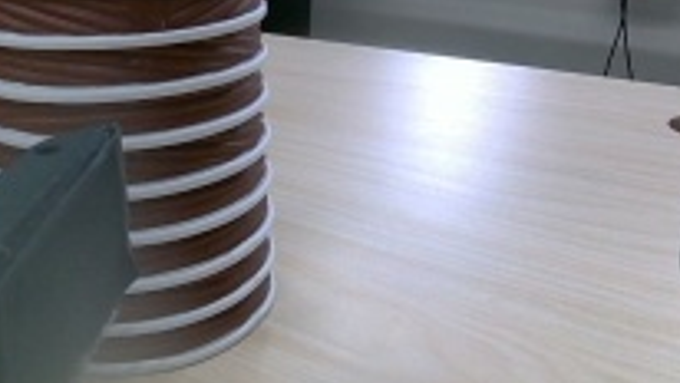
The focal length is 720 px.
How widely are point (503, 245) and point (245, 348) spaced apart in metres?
0.11

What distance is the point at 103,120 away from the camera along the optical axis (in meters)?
0.18

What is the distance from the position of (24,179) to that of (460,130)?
1.126 feet

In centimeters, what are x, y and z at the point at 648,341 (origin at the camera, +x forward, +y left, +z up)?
(22.9, -9.6, -4.6)

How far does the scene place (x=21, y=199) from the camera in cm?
8.0

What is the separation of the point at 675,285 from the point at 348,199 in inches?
5.42

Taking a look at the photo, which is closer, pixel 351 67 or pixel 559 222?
pixel 559 222

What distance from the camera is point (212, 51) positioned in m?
0.19

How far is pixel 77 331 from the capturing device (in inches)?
3.41

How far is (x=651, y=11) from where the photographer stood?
1.48 m

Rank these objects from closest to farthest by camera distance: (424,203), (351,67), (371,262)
(371,262) → (424,203) → (351,67)

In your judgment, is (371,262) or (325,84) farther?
(325,84)

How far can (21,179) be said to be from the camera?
85mm

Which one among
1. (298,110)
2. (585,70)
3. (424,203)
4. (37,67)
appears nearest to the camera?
(37,67)

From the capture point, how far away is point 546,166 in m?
0.36

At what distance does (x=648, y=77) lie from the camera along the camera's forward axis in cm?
153.6

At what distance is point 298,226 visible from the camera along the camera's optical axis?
0.30m

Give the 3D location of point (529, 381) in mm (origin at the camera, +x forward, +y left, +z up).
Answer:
(212, -55, -54)

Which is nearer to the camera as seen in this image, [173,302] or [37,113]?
[37,113]

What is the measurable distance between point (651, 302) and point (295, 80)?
31.8 centimetres

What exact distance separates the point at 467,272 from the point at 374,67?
0.30 meters

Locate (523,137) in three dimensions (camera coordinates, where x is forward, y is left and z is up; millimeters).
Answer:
(397, -102, 31)
